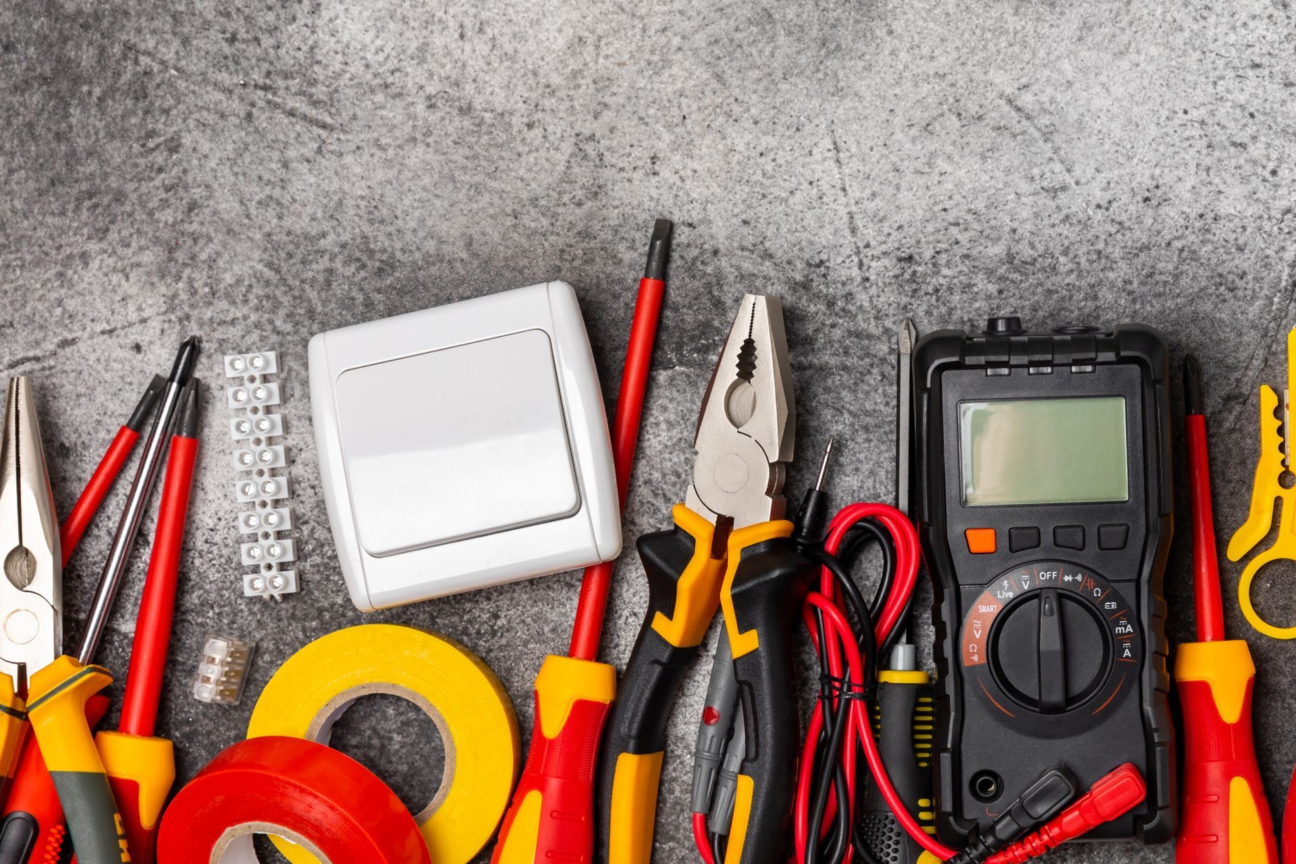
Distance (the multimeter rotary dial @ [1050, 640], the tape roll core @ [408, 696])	0.193m
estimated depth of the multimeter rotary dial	0.388m
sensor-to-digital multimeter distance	0.391m
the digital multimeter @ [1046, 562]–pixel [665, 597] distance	0.111m
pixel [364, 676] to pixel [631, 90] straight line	0.203m
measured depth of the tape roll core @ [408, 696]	0.431m
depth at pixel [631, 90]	0.442m
